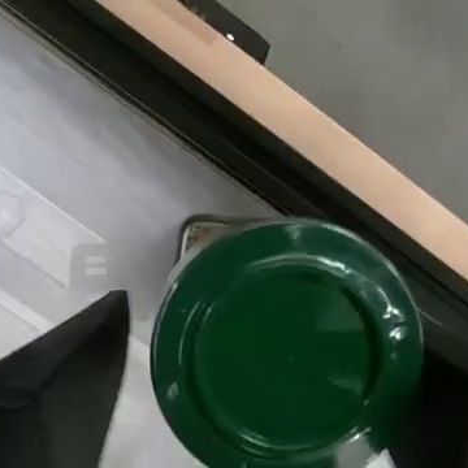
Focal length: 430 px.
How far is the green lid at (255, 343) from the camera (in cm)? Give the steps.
True span ≈ 4.5 cm
Endpoints: (152, 343), (421, 343)
Apparent span = 421 − 152 = 269 px
Distance = focal length × true span ÷ apparent span = 430 × 4.5 ÷ 269 = 7.2 cm
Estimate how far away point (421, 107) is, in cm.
89.0
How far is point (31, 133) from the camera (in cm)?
17.2
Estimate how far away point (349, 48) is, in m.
0.879
